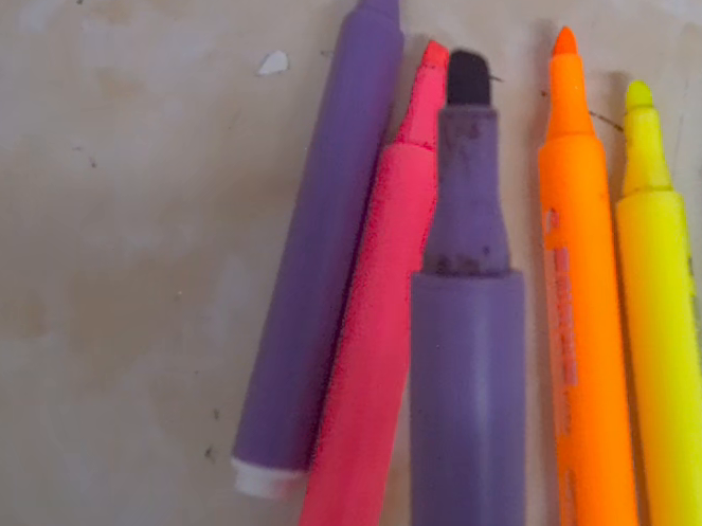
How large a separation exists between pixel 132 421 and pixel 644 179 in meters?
0.120

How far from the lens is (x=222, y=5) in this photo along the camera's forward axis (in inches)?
6.91

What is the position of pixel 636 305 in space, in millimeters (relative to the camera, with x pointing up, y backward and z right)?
(-8, -145, 61)

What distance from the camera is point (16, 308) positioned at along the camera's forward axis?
17.0 centimetres

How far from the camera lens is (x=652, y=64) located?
0.161m

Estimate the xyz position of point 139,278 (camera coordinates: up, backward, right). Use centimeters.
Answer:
(-0.3, -16.8, -4.5)

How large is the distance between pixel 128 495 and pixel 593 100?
0.131 metres

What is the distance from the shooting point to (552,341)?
0.147 metres

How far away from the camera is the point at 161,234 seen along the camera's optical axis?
16.9 centimetres

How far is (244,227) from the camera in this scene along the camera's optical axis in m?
0.167

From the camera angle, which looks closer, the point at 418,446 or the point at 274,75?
the point at 418,446

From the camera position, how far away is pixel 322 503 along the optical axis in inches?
5.65

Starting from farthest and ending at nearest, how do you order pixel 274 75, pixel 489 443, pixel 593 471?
1. pixel 274 75
2. pixel 593 471
3. pixel 489 443

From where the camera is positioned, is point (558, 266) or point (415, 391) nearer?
point (415, 391)

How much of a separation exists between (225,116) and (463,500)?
112 millimetres

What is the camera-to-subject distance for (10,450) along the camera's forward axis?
16.6 centimetres

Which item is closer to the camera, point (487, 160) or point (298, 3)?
point (487, 160)

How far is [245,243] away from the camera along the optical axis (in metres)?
0.166

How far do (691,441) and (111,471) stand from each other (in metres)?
0.120

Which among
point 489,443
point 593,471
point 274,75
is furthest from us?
point 274,75

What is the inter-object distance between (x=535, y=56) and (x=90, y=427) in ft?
0.413

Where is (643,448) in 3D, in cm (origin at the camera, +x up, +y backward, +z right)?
(-3.7, -14.7, 6.3)

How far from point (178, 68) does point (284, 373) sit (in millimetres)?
74
